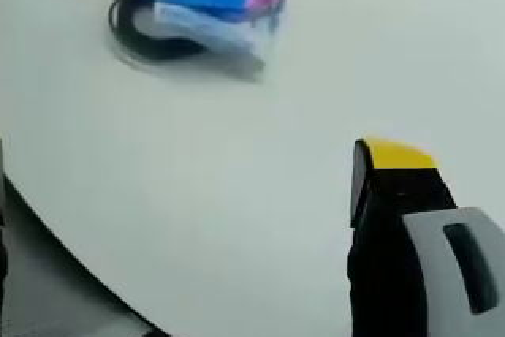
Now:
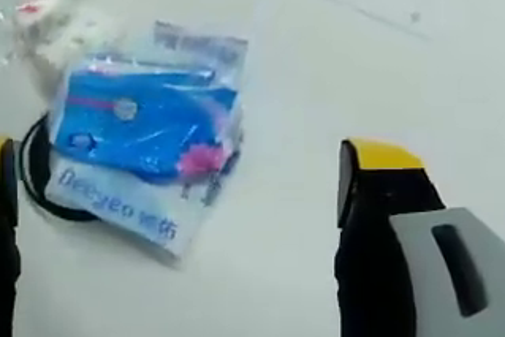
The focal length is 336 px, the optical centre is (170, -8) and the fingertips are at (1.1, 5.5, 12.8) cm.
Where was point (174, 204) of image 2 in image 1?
[248, 32]
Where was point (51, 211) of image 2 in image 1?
[145, 51]
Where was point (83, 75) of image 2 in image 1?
out of view
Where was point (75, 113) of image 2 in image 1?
out of view
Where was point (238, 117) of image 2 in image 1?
out of view
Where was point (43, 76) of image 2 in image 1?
out of view
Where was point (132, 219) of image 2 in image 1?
[221, 37]
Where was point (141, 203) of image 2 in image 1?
[223, 31]
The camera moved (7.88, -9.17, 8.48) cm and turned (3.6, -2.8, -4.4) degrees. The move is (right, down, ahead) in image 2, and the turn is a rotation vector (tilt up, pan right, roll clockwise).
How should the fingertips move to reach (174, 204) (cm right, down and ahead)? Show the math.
Match in image 1: (248, 32)
Lens distortion: too large to triangulate
Depth by eye ≈ 20.7 cm
Right of the camera ≈ 0.3 cm
Down from the camera ≈ 15.3 cm
Offset = (right, down, depth) - fingertips = (0.3, 15.3, 20.7) - (1.1, 5.5, 12.8) = (-0.8, 9.8, 7.9) cm
Would the fingertips close on that exact spot? no
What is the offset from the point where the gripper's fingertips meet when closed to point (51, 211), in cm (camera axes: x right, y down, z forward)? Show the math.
Match in image 1: (145, 51)
Lens distortion: too large to triangulate
Depth by eye ≈ 20.9 cm
Right of the camera ≈ -9.3 cm
Down from the camera ≈ 17.1 cm
Offset = (right, down, depth) - fingertips = (-9.3, 17.1, 20.9) - (1.1, 5.5, 12.8) = (-10.4, 11.6, 8.1) cm
Would the fingertips close on that exact spot? no
